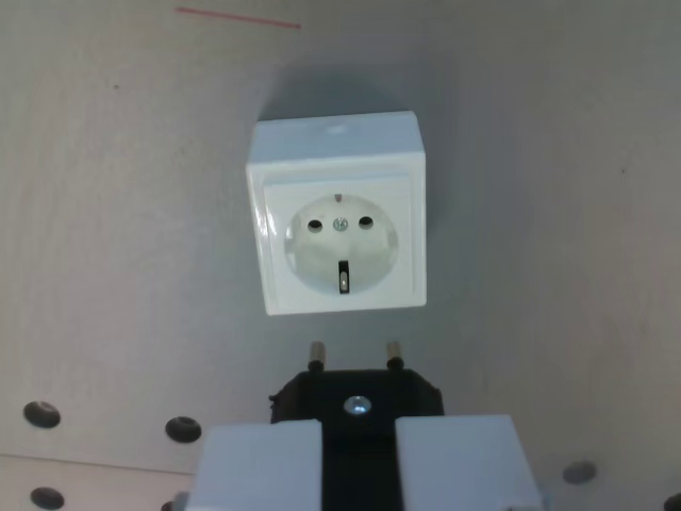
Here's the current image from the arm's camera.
Does a 10 cm opening suffice to grasp the white socket near [336, 183] across its width?
A) Yes
B) No
Answer: A
please estimate depth for the white socket near [336, 183]
A) 11.3 cm
B) 21.5 cm
C) 41.0 cm
Answer: B
